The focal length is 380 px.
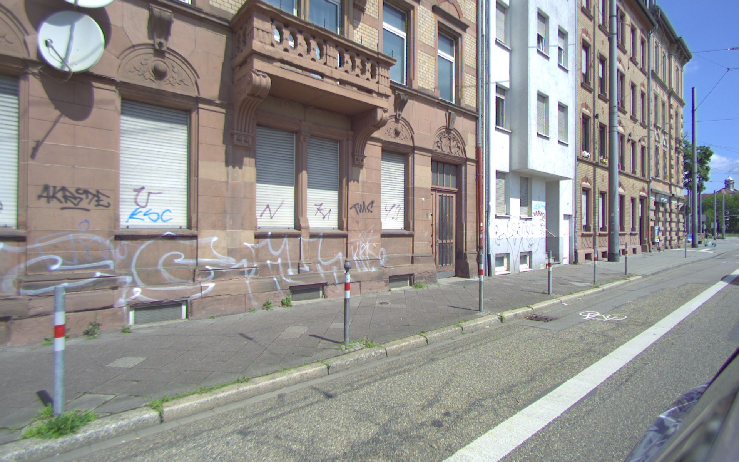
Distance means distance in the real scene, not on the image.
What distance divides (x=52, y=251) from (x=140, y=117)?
2.26 m

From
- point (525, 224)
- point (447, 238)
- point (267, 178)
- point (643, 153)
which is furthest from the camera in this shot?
point (643, 153)

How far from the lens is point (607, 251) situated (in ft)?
63.7

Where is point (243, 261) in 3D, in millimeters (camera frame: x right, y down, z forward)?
(-2145, 608, 6795)

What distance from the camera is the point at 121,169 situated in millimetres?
5804

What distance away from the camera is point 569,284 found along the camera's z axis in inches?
410

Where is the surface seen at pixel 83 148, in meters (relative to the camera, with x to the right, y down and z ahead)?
(-3.89, -1.04, 5.29)

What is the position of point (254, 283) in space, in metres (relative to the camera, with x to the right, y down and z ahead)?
(-1.96, 0.98, 6.79)

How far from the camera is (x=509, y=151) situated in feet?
42.4

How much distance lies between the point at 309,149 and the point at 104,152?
369 centimetres

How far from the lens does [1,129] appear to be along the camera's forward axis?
4.94m

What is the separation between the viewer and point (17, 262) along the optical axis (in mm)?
4882

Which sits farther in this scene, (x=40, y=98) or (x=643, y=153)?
(x=643, y=153)

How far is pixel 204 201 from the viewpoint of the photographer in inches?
251

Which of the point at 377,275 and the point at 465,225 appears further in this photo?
the point at 465,225

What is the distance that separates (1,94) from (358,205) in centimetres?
596

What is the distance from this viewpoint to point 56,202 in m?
5.11

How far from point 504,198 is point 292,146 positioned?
808 centimetres

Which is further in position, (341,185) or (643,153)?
(643,153)

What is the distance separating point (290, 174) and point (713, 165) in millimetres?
48117

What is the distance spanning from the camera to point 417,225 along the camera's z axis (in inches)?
388

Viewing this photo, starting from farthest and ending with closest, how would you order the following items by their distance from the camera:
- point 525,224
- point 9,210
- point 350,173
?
point 525,224 > point 350,173 > point 9,210

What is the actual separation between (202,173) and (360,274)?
383 centimetres
